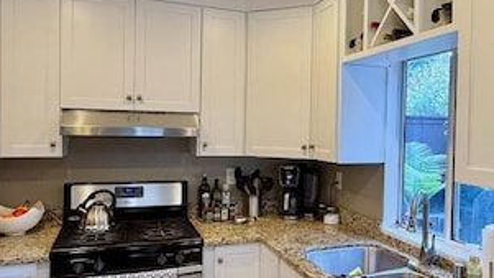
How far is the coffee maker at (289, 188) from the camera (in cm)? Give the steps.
Opposite edges: (289, 164), (290, 218)
True span: about 39.0 cm
Span in the image = sqrt((290 - 289)^2 + (218 - 164)^2) = 54 px
Focal length: about 460 px
Distance = focal length * true span / span in the image = 460 * 39.0 / 54 = 332.2 cm
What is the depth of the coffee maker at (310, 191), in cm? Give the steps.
Opposite edges: (310, 166), (307, 216)
True span: about 36.4 cm
Span in the image = sqrt((310 - 307)^2 + (216 - 166)^2) = 50 px
Distance = focal length * true span / span in the image = 460 * 36.4 / 50 = 334.9 cm
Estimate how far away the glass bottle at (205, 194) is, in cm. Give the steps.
Opposite edges: (204, 175), (203, 217)
True span: about 29.5 cm
Span in the image = sqrt((204 - 203)^2 + (217 - 175)^2) = 42 px
Distance = focal length * true span / span in the image = 460 * 29.5 / 42 = 323.1 cm
